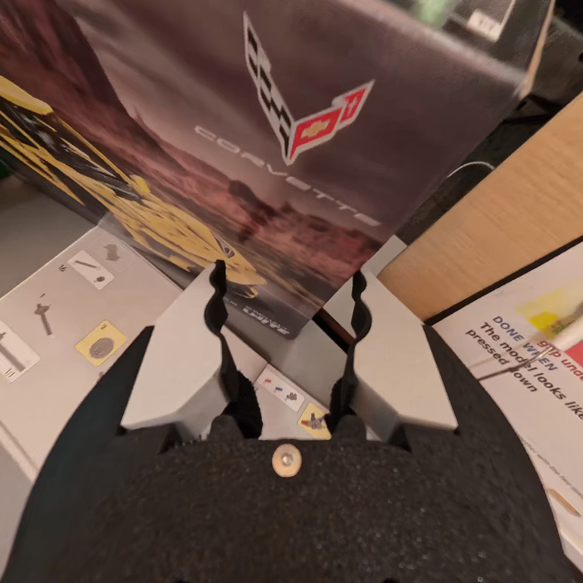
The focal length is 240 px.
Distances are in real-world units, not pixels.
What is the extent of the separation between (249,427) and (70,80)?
0.266 metres

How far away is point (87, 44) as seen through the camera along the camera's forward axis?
0.248 ft

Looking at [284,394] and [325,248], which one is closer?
[325,248]

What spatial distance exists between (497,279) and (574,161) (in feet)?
0.163

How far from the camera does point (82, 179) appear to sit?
6.31 inches

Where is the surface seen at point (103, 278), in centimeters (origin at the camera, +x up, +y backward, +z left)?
(1.5, -27.5, 21.1)

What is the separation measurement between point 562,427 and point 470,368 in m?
0.046

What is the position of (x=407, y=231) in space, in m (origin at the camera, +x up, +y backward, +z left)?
(0.315, -1.280, -0.606)

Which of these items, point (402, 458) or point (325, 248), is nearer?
point (402, 458)

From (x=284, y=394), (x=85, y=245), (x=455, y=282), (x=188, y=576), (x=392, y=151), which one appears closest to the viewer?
(x=188, y=576)

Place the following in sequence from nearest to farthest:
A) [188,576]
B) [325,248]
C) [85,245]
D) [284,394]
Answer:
[188,576]
[325,248]
[284,394]
[85,245]

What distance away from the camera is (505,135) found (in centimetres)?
150.6

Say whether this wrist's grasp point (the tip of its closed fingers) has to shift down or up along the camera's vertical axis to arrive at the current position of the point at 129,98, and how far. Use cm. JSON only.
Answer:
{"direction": "up", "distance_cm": 5.2}

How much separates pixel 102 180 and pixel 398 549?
20.1cm

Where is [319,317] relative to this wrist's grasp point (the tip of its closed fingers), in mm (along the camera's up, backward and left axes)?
(-48, -151, -35)

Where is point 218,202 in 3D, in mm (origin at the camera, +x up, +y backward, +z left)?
(41, -112, 34)

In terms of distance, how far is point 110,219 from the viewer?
20.9 centimetres

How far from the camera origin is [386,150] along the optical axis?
6.1cm

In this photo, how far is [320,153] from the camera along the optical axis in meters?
0.070

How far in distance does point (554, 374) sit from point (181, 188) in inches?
7.82

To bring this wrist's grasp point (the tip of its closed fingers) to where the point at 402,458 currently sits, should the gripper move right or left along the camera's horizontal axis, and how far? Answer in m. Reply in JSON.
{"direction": "right", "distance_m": 0.023}

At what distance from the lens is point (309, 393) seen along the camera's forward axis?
0.269m

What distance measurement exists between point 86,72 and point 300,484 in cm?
13.9

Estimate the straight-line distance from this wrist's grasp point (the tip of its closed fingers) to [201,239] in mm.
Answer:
59

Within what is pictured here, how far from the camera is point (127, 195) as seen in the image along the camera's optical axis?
14.9 centimetres

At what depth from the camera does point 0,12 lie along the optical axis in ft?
0.263

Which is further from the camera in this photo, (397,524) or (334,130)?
(334,130)
